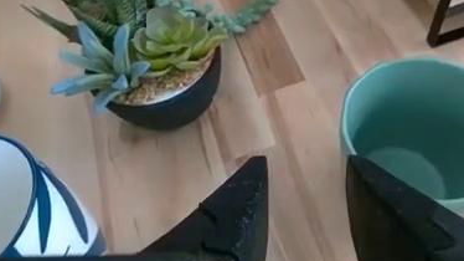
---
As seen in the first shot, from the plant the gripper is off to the right.
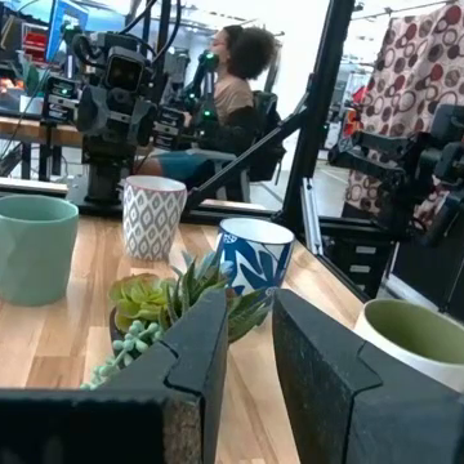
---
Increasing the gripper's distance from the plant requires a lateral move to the right.
